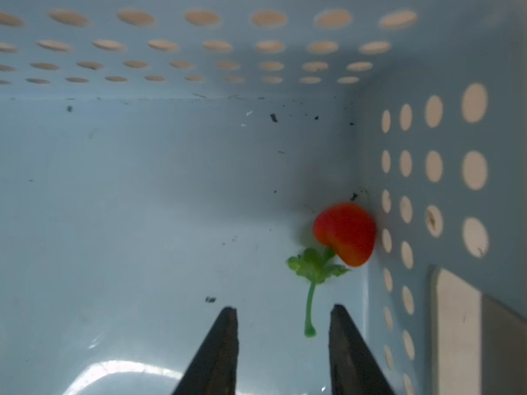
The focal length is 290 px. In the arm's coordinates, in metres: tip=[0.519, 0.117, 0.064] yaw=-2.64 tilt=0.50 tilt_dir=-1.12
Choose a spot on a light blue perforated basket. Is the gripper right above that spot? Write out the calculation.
Light blue perforated basket: at (119, 117)
Where the gripper would land: (271, 276)
Error right in the image ≈ -0.074 m
Error up in the image ≈ 0.071 m
Image right, in the arm's axes = (cos(yaw), sin(yaw)) = (cos(-2.64), sin(-2.64)) = (-0.877, -0.481)
Image up, in the arm's axes = (-sin(yaw), cos(yaw)) = (0.481, -0.877)
Move = error right × image right + error up × image up = -0.074 × (-0.877, -0.481) + 0.071 × (0.481, -0.877) = (0.099, -0.027) m
New position = tip + move = (0.519, 0.117) + (0.099, -0.027) = (0.618, 0.090) m
Length of the move = √(0.099² + (-0.027)²) = 0.103 m
Lined up (within 0.02 m)? 0.103 ≥ 0.02, so no
